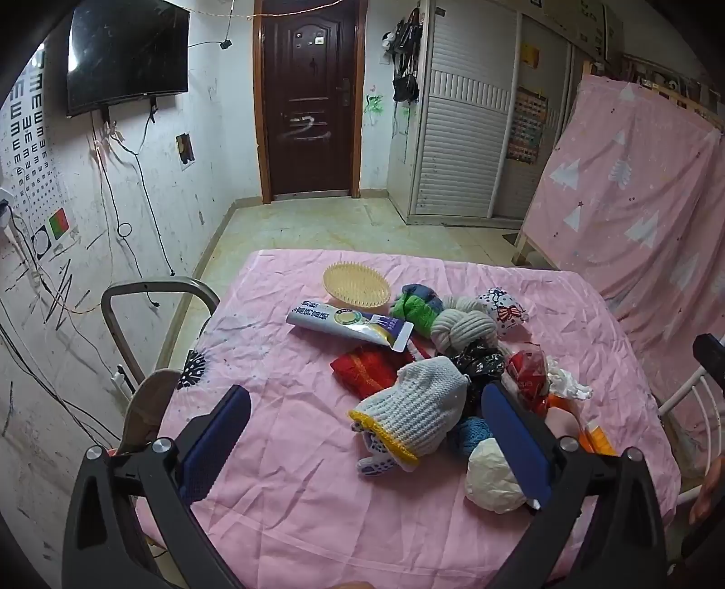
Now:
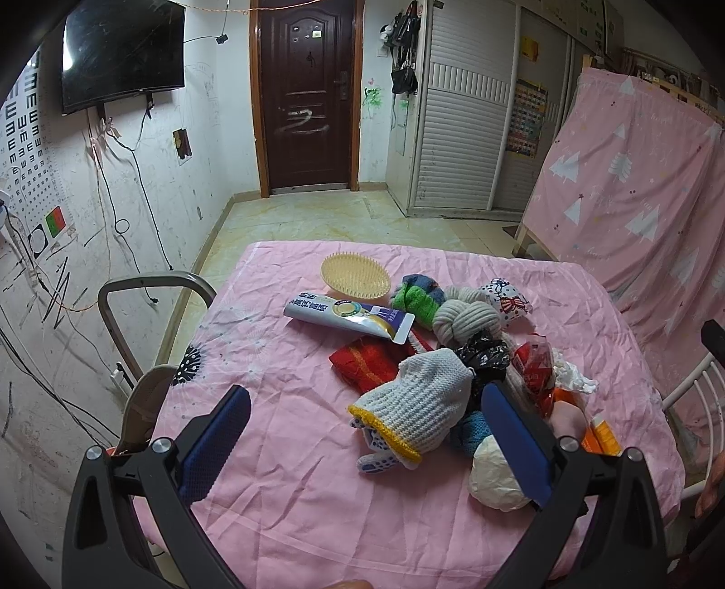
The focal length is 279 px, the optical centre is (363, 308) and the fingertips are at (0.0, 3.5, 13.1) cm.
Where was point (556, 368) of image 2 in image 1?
[551, 375]
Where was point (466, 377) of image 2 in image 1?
[461, 384]
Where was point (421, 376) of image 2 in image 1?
[418, 382]
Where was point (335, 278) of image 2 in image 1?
[336, 287]
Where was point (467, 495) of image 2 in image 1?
[463, 497]
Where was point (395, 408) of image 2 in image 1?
[394, 413]
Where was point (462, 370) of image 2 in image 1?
[458, 377]
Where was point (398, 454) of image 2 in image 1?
[396, 457]
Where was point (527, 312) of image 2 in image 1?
[524, 321]
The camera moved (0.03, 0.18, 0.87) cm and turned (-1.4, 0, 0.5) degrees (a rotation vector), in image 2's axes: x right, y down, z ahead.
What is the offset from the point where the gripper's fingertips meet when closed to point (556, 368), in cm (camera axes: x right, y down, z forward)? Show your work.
In image 1: (551, 375)
Lens distortion: too large to triangulate
Depth ~ 20.0 cm
Right of the camera ~ 17.1 cm
Down from the camera ~ 5.3 cm
From the fingertips = (right, down, depth) - fingertips = (17.1, 5.3, 20.0) - (0.0, 3.5, 13.1) = (17.1, 1.8, 6.9) cm
Between the fingers? no
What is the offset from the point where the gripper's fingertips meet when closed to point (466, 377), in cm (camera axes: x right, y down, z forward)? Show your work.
In image 1: (461, 384)
Lens distortion: small
Corrected for the turn = (461, 384) rotated by (1.4, 0, -0.5) degrees = (461, 376)
Parallax in x = 461 - 466 = -5 px, too small to triangulate
Depth ~ 16.7 cm
Right of the camera ~ 6.6 cm
Down from the camera ~ 4.4 cm
From the fingertips = (right, down, depth) - fingertips = (6.6, 4.4, 16.7) - (0.0, 3.5, 13.1) = (6.6, 0.9, 3.6) cm
Between the fingers? no
